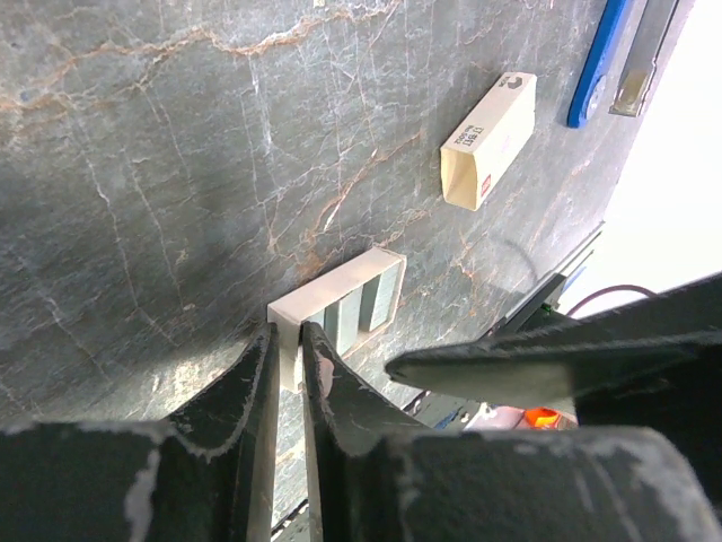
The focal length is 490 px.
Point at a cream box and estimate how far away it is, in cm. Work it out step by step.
Position in the image: (485, 142)
Edges: (444, 199), (534, 75)
Apparent size = √((534 - 444)² + (199 - 75)²) = 153 px
Actual size ≈ 6.3 cm
Distance = focal length · actual size / apparent size = 490 · 6.3 / 153 = 20.2 cm
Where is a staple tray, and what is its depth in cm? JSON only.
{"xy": [341, 296], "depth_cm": 15.6}
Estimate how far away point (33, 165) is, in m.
0.08
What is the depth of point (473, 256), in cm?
28.5
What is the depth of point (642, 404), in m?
0.14
